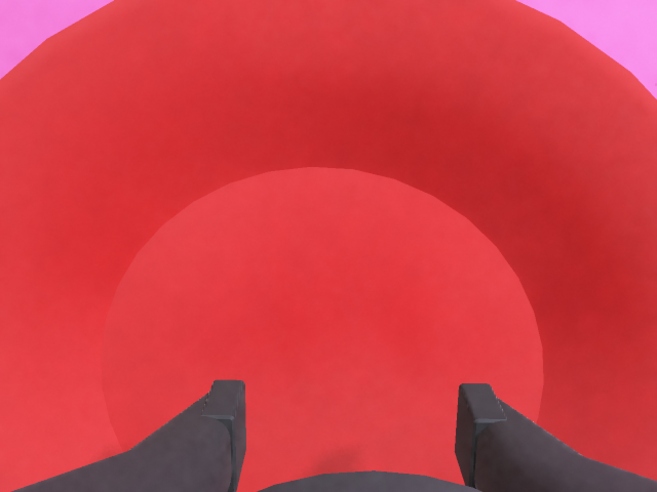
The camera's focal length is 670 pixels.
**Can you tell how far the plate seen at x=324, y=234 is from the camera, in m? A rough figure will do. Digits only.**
0.15

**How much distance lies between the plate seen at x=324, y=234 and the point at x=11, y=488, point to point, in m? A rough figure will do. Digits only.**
0.09

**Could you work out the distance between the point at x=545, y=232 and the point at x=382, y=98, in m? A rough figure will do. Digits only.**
0.04

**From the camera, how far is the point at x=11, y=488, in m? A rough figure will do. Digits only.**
0.15

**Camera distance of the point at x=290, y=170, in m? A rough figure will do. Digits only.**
0.14

